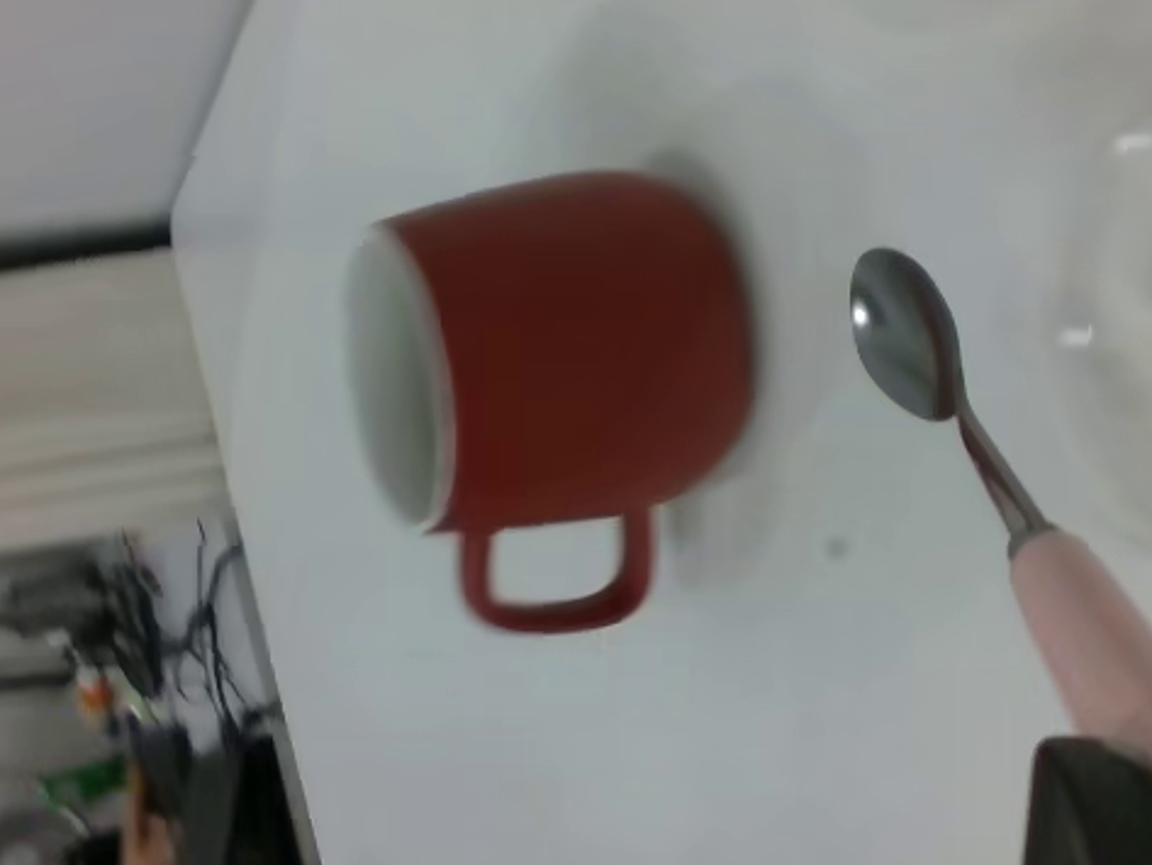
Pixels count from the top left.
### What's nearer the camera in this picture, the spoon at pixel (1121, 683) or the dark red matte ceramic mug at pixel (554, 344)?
the spoon

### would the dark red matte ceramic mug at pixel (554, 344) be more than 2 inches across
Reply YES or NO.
YES

